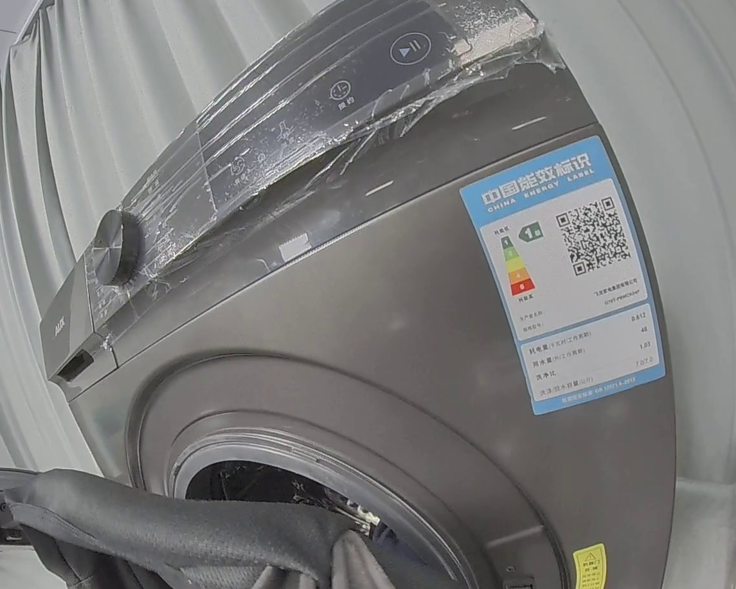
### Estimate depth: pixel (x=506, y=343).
15.1 cm

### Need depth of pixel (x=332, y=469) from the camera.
19.8 cm

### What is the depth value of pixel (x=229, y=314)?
19.8 cm

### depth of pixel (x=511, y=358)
15.1 cm

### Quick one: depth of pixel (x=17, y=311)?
95.0 cm

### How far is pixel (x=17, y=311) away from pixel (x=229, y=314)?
156.7 cm

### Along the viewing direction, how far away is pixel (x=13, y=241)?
94.7 cm

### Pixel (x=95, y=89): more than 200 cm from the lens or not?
no

